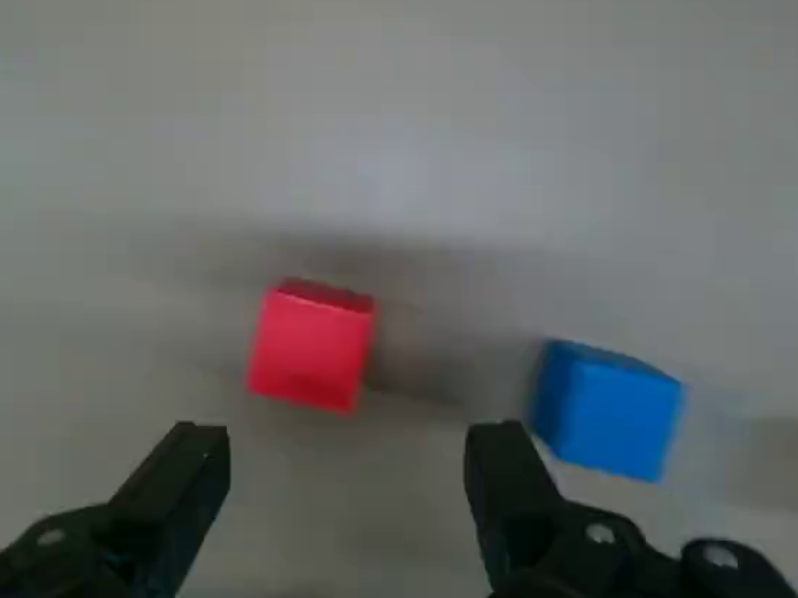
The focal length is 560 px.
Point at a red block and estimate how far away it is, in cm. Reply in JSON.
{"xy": [313, 339], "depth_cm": 25.0}
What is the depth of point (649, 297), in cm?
29.5
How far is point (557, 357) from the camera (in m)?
0.28
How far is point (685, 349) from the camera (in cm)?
29.7
